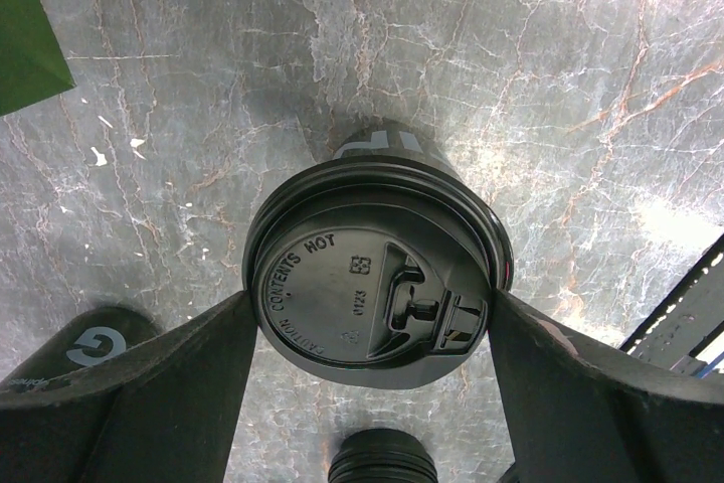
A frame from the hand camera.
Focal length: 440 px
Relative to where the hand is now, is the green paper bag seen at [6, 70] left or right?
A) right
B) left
B
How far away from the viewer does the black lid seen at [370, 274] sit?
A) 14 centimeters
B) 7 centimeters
A
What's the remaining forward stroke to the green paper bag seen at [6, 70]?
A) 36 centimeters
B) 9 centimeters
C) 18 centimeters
B
